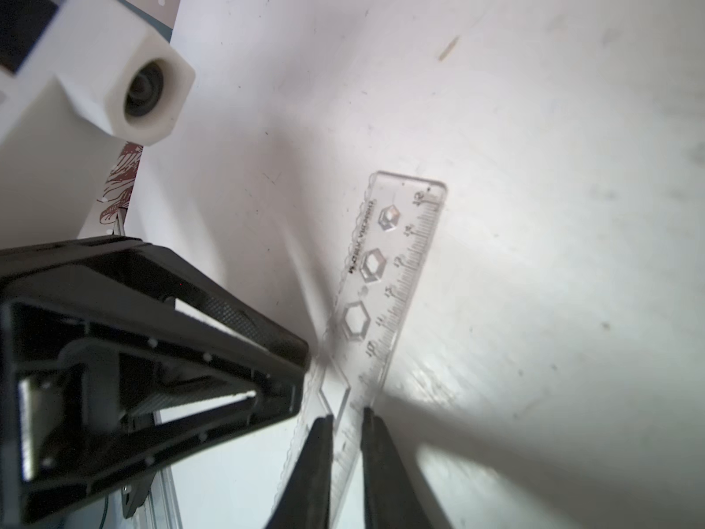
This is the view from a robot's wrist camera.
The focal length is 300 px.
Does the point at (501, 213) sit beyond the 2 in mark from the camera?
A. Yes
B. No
A
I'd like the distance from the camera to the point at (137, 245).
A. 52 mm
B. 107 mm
B
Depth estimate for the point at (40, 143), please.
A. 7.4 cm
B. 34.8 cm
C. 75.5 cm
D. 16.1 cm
A
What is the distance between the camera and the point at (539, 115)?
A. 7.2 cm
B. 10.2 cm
A
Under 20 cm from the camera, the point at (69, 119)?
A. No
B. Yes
B
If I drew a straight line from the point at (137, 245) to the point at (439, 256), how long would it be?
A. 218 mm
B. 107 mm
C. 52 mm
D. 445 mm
B
